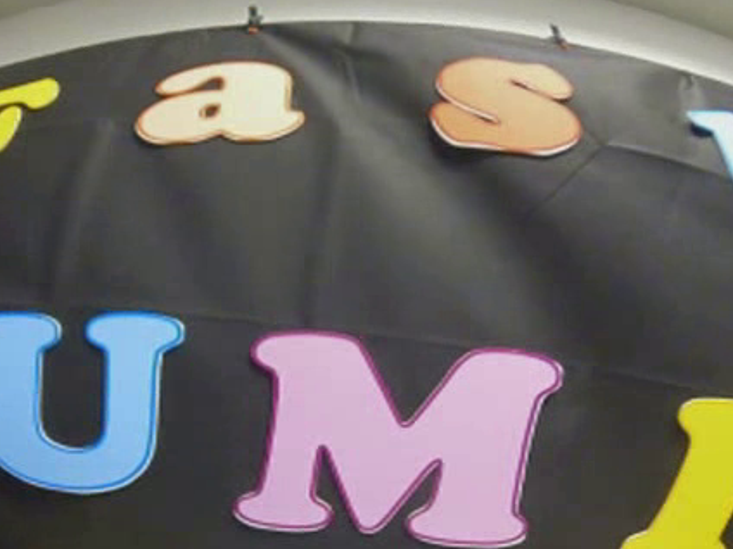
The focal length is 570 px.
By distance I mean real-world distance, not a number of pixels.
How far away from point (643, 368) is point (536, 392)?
0.15 m

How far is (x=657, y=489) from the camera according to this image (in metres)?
0.59

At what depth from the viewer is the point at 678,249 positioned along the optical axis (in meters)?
0.65

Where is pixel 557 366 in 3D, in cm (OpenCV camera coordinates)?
(23.0, 11.1, 62.4)

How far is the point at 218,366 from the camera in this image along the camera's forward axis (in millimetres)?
637

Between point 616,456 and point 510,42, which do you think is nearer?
point 616,456

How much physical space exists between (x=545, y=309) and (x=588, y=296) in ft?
0.20

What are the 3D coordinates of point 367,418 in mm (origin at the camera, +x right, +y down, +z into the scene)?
(3, 187, 614)

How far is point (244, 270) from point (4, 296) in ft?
1.18

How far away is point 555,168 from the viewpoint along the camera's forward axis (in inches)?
26.75

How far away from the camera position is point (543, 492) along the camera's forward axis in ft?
1.97

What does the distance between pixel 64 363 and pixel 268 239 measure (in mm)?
330

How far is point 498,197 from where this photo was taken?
675 mm

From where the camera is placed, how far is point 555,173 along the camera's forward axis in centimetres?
67.7

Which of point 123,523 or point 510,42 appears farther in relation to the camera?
point 510,42

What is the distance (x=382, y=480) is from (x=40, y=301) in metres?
0.53

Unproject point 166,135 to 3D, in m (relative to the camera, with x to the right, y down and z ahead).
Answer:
(-0.264, -0.237, 0.727)

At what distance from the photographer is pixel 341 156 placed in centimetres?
69.1

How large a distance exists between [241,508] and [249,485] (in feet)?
0.12

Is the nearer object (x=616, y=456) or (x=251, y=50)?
(x=616, y=456)

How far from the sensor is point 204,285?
2.160 feet
